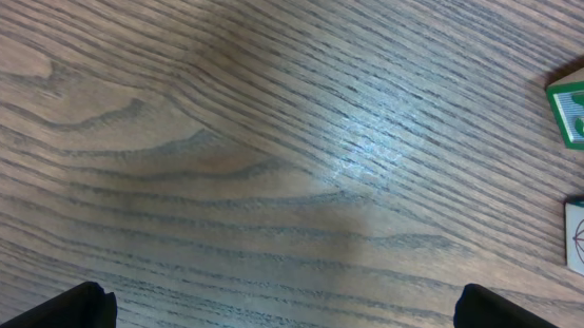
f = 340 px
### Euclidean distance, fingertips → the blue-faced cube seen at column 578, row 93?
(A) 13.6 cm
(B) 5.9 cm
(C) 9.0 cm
(A) 13.6 cm

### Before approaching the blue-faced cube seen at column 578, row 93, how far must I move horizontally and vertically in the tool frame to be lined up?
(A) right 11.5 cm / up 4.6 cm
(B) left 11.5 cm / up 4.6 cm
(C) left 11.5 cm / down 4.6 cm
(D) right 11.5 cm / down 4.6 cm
(A) right 11.5 cm / up 4.6 cm

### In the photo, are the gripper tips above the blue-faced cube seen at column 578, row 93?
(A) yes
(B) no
(B) no

